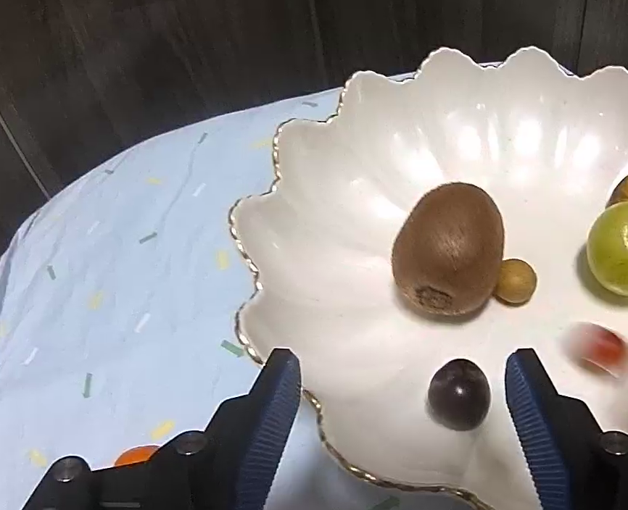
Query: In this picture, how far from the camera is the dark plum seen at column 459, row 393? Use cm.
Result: 16.7 cm
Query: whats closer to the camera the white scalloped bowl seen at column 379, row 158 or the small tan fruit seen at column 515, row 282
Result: The small tan fruit
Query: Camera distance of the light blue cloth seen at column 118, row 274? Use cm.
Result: 29.5 cm
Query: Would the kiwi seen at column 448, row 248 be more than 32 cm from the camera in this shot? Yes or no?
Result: No
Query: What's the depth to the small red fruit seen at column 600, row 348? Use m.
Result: 0.171 m
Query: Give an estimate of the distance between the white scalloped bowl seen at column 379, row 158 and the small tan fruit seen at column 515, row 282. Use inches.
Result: 4.6 in
